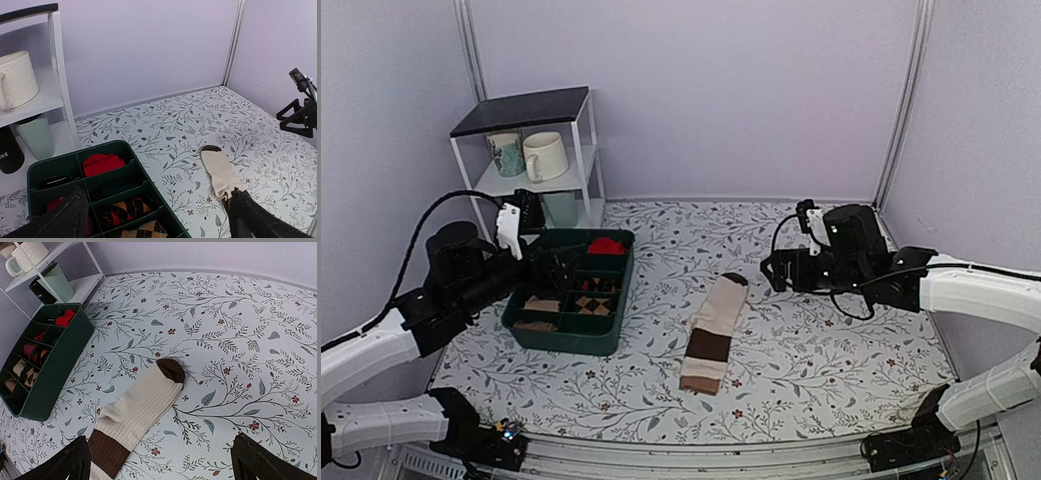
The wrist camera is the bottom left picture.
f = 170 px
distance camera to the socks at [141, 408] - 11.0 in
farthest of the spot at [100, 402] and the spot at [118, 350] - the spot at [118, 350]
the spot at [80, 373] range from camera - 14.3 in
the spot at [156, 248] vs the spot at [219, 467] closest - the spot at [219, 467]
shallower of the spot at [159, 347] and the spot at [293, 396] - the spot at [293, 396]
